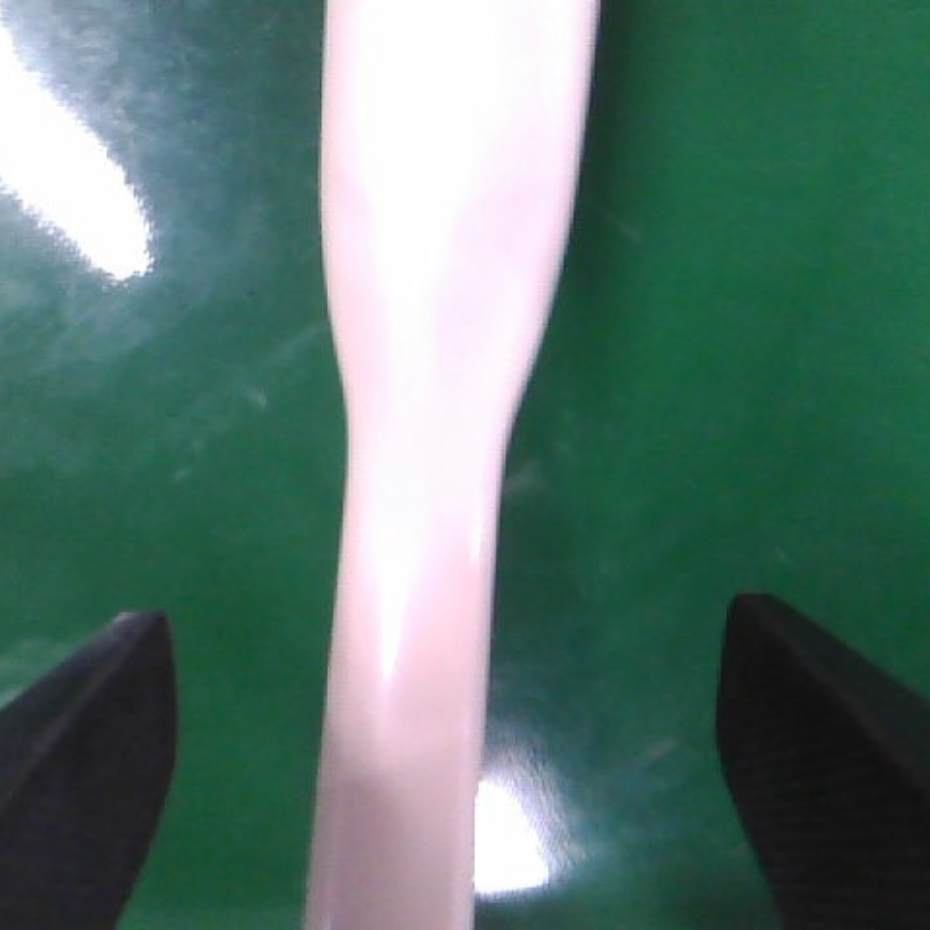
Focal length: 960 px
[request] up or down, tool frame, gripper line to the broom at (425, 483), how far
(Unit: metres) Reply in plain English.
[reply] About 0.012 metres up.
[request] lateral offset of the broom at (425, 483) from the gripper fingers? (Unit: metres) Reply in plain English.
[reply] It comes to 0.003 metres left.
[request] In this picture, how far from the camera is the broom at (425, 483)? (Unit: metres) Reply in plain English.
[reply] I'd say 0.146 metres.
